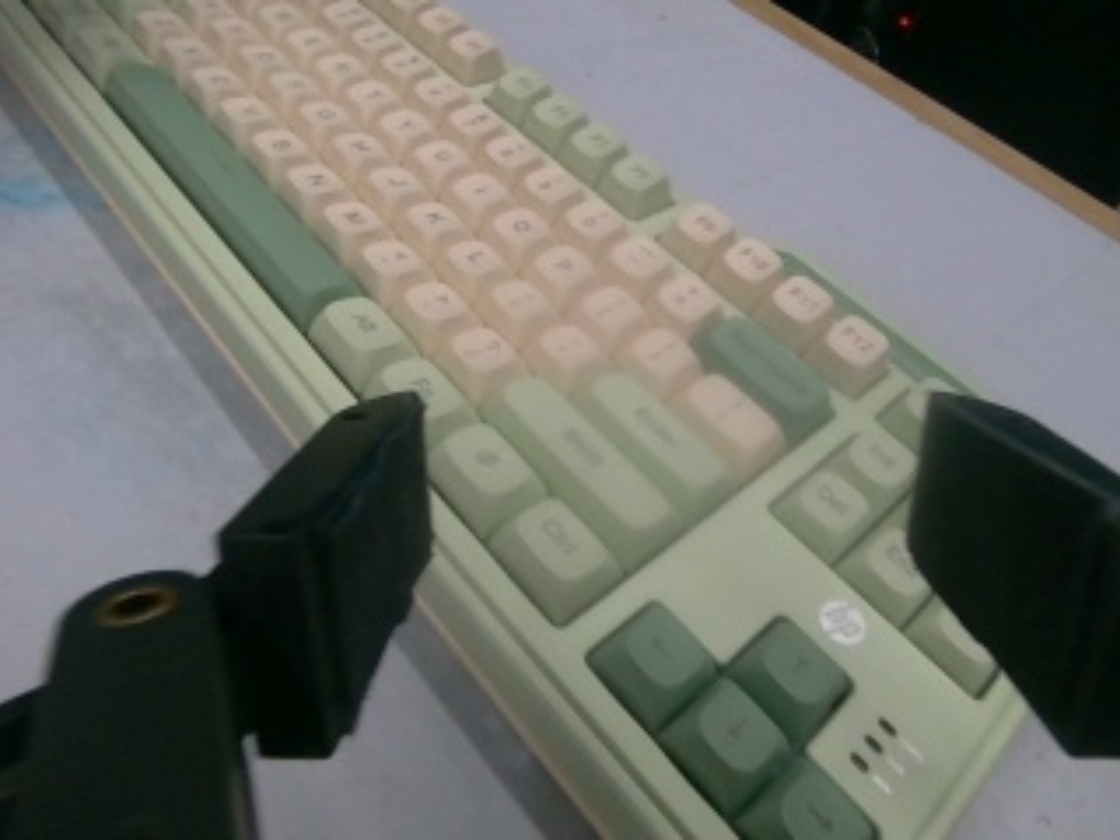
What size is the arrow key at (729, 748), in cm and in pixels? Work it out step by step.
Physical size ≈ 1.7 cm
Opposite edges: (693, 707), (763, 786)
Size in the image = √((763 − 693)² + (786 − 707)²) = 106 px
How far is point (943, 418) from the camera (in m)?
0.091
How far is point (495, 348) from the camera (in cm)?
18.0
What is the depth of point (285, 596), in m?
0.066
